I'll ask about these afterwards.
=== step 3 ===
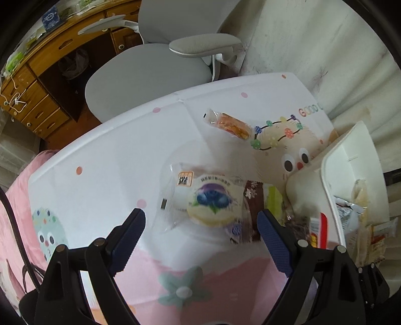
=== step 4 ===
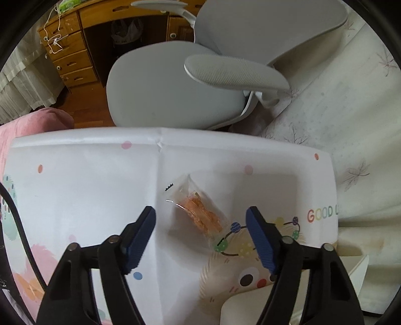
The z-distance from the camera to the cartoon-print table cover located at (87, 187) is 143mm.
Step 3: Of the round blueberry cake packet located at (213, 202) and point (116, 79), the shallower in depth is the round blueberry cake packet located at (213, 202).
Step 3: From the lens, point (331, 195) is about 112mm away.
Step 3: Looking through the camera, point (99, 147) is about 190mm away.
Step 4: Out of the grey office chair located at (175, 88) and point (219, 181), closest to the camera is point (219, 181).
